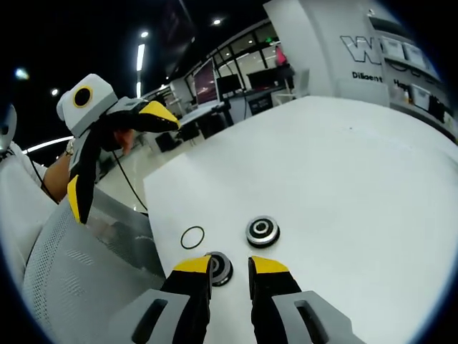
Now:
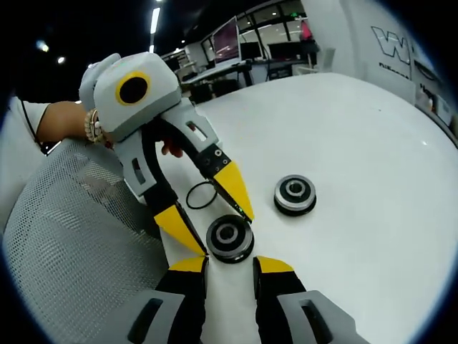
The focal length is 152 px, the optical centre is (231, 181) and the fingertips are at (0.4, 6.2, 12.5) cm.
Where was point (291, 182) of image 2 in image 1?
[258, 223]
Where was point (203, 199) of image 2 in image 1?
[194, 241]
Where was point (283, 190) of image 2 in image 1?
[251, 230]
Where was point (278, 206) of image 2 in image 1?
[249, 242]
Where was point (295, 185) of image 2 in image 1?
[261, 225]
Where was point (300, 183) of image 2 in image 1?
[264, 223]
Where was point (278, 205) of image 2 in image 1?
[248, 241]
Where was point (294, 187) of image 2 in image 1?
[260, 226]
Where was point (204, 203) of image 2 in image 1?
[194, 244]
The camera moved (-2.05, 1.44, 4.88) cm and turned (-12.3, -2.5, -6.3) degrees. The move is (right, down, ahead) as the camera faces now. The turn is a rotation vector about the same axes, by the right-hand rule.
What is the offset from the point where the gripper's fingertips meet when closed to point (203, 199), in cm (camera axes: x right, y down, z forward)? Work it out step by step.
Same point in image 1: (194, 241)
Lens distortion: small
Corrected for the turn = (194, 241) rotated by (12.3, 2.5, 6.3) degrees = (199, 202)
Disparity in x = 199 - 203 = -4 px, too small to triangulate
Estimated depth ~ 18.6 cm
Right of the camera = (x - centre x) * depth / focal length = (203 - 231) * 18.6 / 152 = -3.4 cm
Down from the camera = (y - centre y) * depth / focal length = (199 - 181) * 18.6 / 152 = 2.2 cm
From the fingertips = (right, down, depth) - fingertips = (-3.4, 2.2, 18.6) - (0.4, 6.2, 12.5) = (-3.8, -4.0, 6.1) cm
Between the fingers? no
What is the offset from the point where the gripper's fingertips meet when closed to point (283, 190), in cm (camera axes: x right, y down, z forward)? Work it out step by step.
Same point in image 1: (251, 230)
Lens distortion: small
Corrected for the turn = (251, 230) rotated by (12.3, 2.5, 6.3) degrees = (253, 198)
Disparity in x = 253 - 283 = -30 px
Pixels from centre = 253 - 231 = 22 px
Depth = (focal length * move right - pixels from centre * move ahead) / disparity = (152 * (-2.05) - 22 * 4.88) / (-30) = (-311.6 - 107.36) / (-30) = -418.96 / (-30) = 14.0 cm
Right of the camera ~ 5.1 cm
Down from the camera ~ 0.8 cm
From the fingertips = (right, down, depth) - fingertips = (5.1, 0.8, 14.0) - (0.4, 6.2, 12.5) = (4.7, -5.4, 1.5) cm
Between the fingers? no
